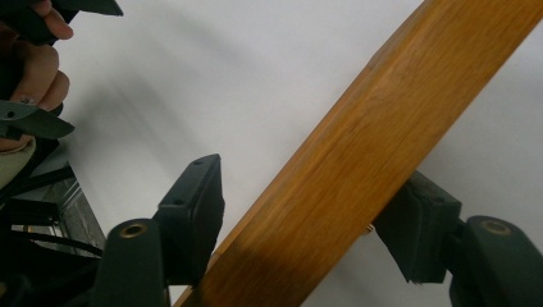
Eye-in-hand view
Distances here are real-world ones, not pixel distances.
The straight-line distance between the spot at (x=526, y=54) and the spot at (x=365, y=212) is 16cm.
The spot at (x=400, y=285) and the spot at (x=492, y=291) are 11cm apart.
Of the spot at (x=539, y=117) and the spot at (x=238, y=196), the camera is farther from the spot at (x=238, y=196).
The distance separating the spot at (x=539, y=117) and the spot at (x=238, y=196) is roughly 18cm.
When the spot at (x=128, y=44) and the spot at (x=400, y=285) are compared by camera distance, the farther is the spot at (x=128, y=44).
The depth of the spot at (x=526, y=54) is 15cm.
